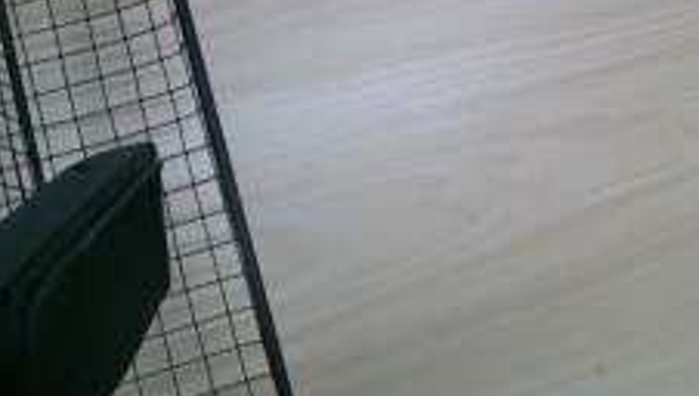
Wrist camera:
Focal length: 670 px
**Question:** Give the depth of the surface at 273,261 relative to the camera. Report lengths in millimeters.
**Answer:** 307 millimeters.

**Question:** Please report the distance between the lens and the surface at 354,245. Report lengths in millimeters.
**Answer:** 312 millimeters.

**Question:** The surface at 248,375 is how far from the camera, in millimeters?
**Answer:** 303 millimeters.

**Question:** Determine the distance from the surface at 354,245 to the surface at 400,51. Report lengths in millimeters.
**Answer:** 96 millimeters.

**Question:** What's the camera depth reading for the surface at 530,233, in millimeters?
**Answer:** 324 millimeters.

**Question:** What's the straight distance from the surface at 248,375 over to the surface at 375,335, in millimeters?
**Answer:** 58 millimeters.

